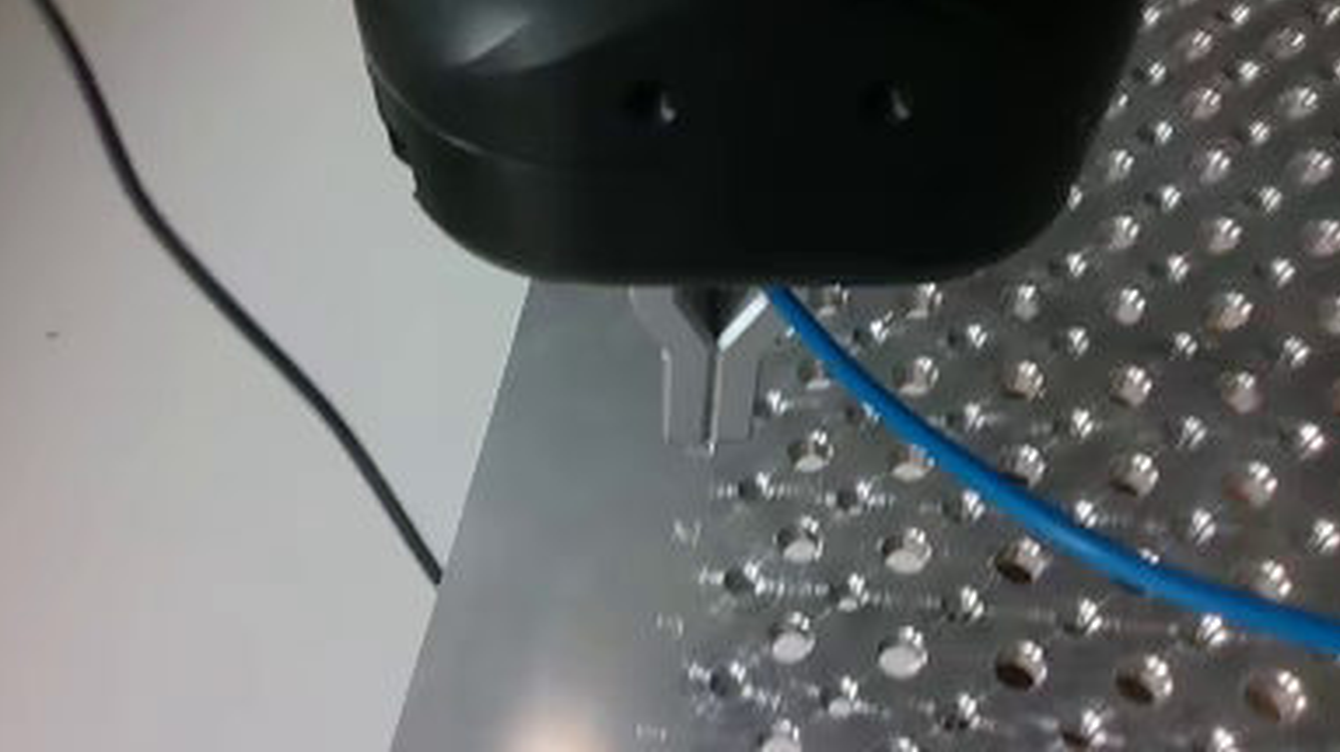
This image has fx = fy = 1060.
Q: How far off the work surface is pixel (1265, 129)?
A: Around 0.0 cm
